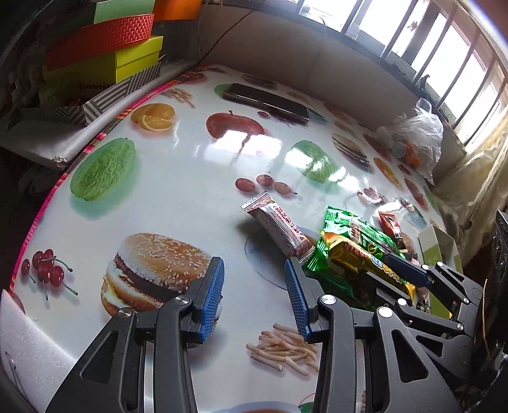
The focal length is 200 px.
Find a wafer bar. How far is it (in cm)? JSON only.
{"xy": [280, 225], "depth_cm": 16.2}
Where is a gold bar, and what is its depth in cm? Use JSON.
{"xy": [351, 256], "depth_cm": 14.7}
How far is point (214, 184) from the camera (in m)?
0.19
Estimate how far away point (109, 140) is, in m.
0.18
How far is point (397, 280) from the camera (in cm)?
14.2
